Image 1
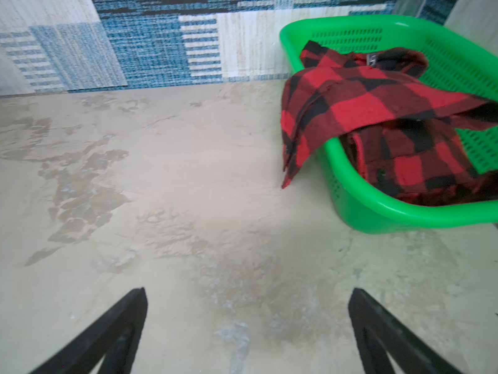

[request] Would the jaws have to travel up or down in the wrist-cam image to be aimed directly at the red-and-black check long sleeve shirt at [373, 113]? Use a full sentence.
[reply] Going by the hand-eye camera, the hand must shift toward the red-and-black check long sleeve shirt at [373, 113] up.
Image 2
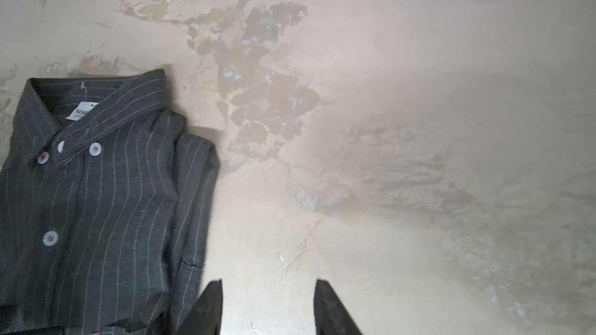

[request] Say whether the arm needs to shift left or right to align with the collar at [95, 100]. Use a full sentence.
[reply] To center on the collar at [95, 100], the arm must translate left.
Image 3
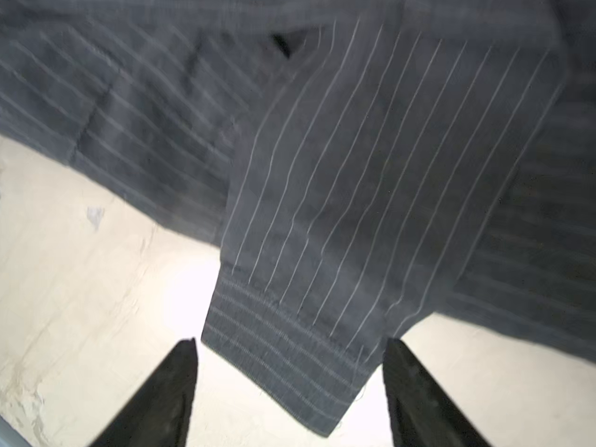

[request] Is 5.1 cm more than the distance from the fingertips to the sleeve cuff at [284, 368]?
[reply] No.
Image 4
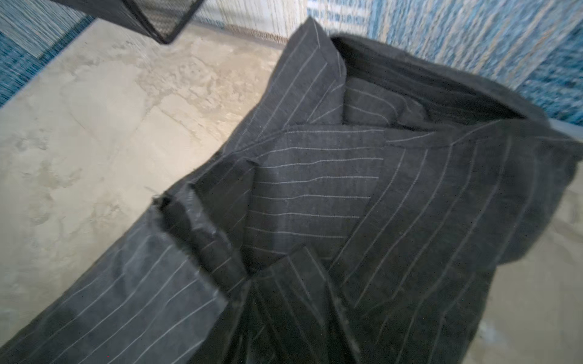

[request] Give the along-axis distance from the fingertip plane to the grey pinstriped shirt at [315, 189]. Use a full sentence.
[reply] To be level with the grey pinstriped shirt at [315, 189], the gripper must still advance 7.0 cm.
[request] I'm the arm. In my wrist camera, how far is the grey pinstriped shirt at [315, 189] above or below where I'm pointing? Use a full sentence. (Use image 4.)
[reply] The up/down offset of the grey pinstriped shirt at [315, 189] from the tool axis, in the end effector's frame, is 1.3 cm up.
